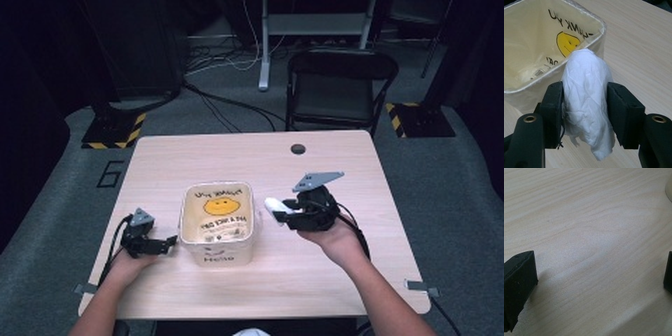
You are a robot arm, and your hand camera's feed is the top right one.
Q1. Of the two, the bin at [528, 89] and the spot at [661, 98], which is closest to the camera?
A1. bin at [528, 89]

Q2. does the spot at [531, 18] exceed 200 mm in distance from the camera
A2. yes

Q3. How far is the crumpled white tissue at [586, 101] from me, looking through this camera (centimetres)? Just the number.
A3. 8.9

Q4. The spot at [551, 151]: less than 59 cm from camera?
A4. yes

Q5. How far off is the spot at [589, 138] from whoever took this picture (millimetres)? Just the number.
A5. 86

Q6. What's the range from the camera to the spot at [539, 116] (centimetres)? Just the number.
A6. 6.8

